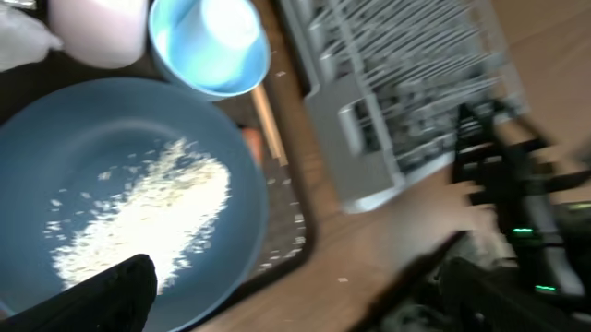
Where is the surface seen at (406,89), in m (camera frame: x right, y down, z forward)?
(0.200, -0.141, 0.549)

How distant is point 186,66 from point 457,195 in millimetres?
542

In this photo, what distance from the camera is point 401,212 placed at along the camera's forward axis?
0.481 m

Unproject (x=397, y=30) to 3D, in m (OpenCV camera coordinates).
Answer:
(0.183, -0.250, 0.548)

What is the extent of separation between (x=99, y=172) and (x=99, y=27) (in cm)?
11.7

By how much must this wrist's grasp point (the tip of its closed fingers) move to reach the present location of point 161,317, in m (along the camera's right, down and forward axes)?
(-0.109, 0.088, 0.144)

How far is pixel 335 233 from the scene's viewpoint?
0.396 metres

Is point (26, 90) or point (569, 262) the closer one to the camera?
point (26, 90)

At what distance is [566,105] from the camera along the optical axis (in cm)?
72.1

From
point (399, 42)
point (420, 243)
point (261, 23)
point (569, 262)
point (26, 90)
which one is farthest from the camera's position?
point (399, 42)

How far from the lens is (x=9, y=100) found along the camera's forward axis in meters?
0.232

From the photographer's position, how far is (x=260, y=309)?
0.315m

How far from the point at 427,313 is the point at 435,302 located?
0.90 inches

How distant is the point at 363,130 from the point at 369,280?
20.8cm

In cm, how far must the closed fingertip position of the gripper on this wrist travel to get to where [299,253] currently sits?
26.7

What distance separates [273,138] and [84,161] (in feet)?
0.633

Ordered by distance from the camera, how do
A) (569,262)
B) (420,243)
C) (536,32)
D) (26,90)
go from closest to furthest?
(26,90)
(569,262)
(420,243)
(536,32)

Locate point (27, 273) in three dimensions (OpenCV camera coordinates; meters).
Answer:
(-0.191, 0.076, 0.210)

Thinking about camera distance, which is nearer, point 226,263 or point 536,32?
point 226,263

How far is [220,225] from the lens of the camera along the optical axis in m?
0.300

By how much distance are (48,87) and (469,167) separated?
0.384m

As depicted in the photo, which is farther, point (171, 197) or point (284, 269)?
point (284, 269)

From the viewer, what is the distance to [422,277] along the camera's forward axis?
44.7 centimetres

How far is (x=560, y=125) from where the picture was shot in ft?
2.417

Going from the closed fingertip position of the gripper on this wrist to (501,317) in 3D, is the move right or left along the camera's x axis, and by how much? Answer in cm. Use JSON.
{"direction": "right", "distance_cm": 5.0}

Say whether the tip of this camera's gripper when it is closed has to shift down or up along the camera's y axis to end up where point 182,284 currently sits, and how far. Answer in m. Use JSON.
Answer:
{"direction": "down", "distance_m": 0.072}

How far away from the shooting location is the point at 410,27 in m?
0.570
